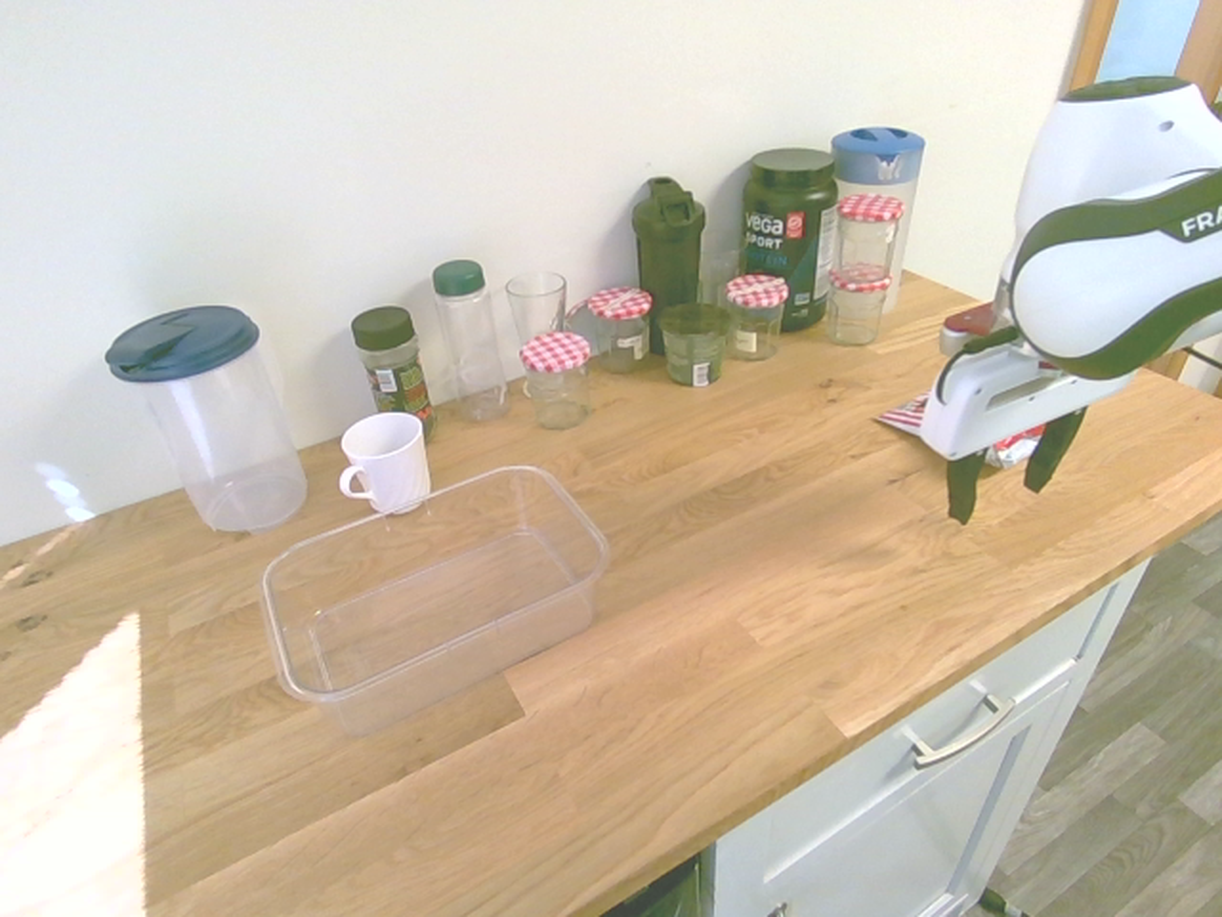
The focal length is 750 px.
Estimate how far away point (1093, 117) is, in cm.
45.9
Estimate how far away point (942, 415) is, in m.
0.569
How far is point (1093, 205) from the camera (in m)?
0.400
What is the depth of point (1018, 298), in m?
0.442
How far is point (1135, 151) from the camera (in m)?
0.454
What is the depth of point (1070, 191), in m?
0.481
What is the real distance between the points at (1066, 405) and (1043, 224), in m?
0.231
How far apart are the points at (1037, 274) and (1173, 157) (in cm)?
11.9
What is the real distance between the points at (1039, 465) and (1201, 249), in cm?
35.2
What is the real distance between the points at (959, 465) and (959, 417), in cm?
8.2
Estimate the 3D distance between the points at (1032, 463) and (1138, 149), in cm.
30.5
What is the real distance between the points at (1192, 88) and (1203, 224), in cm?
15.6
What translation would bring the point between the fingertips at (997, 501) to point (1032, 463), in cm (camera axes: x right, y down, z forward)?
3.1, -3.4, 0.1
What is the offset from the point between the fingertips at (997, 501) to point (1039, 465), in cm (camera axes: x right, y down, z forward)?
3.4, -3.3, -0.7
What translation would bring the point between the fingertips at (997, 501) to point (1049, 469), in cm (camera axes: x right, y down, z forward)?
3.8, -3.0, -1.5
